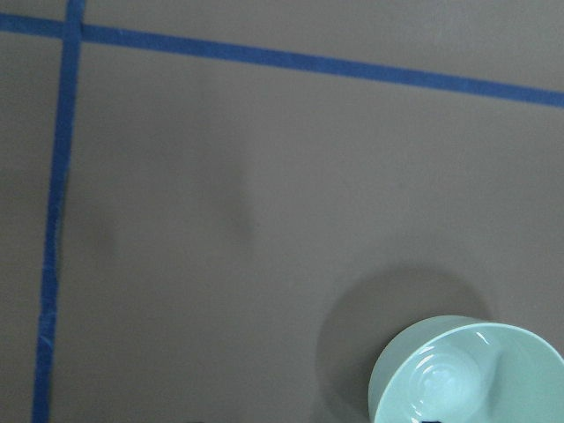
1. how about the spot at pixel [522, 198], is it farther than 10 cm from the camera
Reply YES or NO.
YES
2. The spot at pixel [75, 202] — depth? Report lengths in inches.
9.3 in
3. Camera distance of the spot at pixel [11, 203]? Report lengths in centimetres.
23.3 cm
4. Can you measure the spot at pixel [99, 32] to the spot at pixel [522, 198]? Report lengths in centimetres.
27.9 cm
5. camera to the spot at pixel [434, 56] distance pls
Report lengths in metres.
0.253 m
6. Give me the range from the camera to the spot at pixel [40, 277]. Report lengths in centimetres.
23.8 cm
